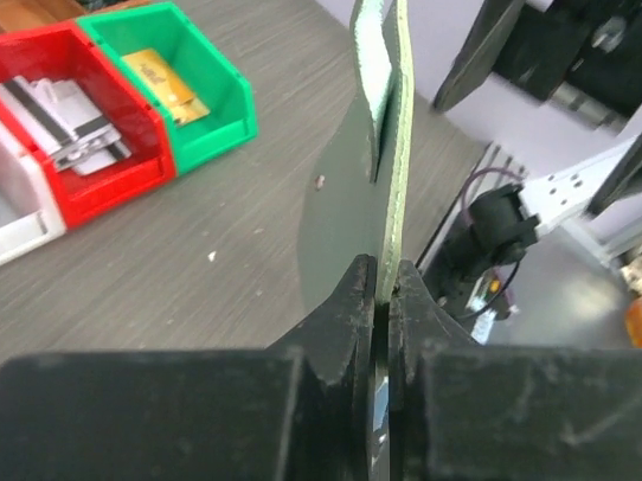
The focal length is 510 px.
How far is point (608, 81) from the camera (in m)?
0.285
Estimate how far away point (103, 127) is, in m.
0.520
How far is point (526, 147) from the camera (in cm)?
92.8
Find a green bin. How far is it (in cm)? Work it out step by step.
Position in the image: (155, 27)
Edges: (134, 8), (228, 150)
Apparent span = √((228 - 134)² + (150 - 8)²) = 170 px
Actual span ≈ 18.7 cm
Depth = focal length · actual span / apparent span = 510 · 18.7 / 170 = 56.1 cm
